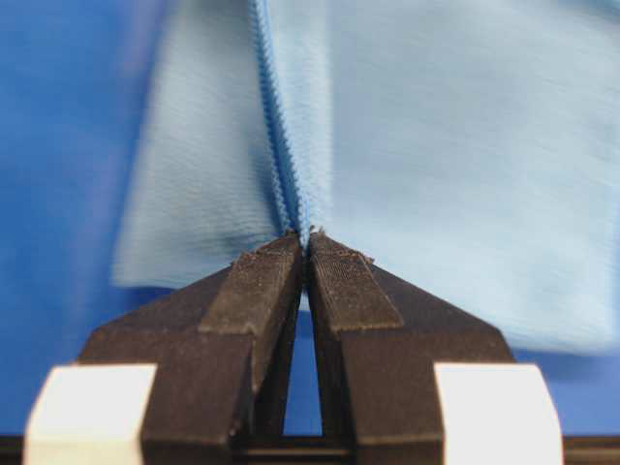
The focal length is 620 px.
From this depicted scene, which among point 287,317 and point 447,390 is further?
point 287,317

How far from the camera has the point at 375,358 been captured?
8.8 cm

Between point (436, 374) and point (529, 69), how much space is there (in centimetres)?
17.6

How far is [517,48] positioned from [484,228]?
71 mm

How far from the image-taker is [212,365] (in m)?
0.087

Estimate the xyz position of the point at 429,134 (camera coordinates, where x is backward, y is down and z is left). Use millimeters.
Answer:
(-223, -34, -47)

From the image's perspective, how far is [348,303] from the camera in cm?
10.6

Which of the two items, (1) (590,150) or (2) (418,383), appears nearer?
(2) (418,383)

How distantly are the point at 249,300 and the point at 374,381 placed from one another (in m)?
0.030

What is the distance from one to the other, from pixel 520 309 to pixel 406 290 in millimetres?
107

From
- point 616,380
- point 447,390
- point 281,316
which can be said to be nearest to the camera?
point 447,390

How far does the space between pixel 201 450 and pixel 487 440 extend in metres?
0.033

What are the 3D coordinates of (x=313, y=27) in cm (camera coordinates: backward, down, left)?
(-23.5, -7.7, -0.6)

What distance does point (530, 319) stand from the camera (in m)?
0.203

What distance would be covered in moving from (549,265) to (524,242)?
0.011 meters

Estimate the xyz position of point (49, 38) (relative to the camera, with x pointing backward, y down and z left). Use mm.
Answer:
(-259, -80, 105)

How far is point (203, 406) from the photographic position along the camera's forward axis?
7.6 cm

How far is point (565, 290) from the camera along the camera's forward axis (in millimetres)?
206

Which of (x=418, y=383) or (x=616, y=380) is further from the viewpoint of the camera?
(x=616, y=380)

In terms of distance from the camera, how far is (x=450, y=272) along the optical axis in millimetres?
207

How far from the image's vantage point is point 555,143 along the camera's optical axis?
21.8cm

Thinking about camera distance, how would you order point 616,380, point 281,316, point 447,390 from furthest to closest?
1. point 616,380
2. point 281,316
3. point 447,390

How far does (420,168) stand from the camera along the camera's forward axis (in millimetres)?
219
